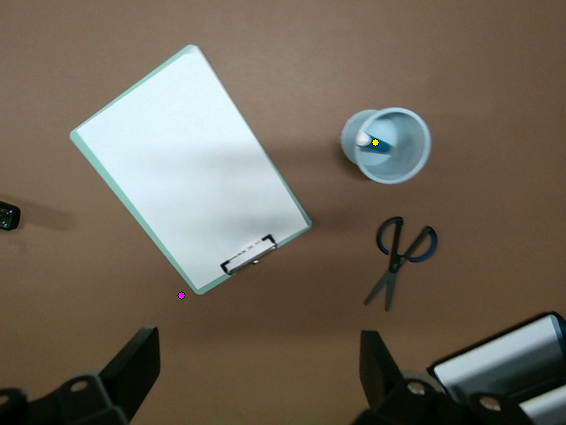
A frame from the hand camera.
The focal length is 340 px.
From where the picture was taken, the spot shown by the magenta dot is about 0.561 m away.
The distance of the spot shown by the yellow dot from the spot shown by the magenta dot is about 0.384 m.
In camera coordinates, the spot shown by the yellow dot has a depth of 0.419 m.
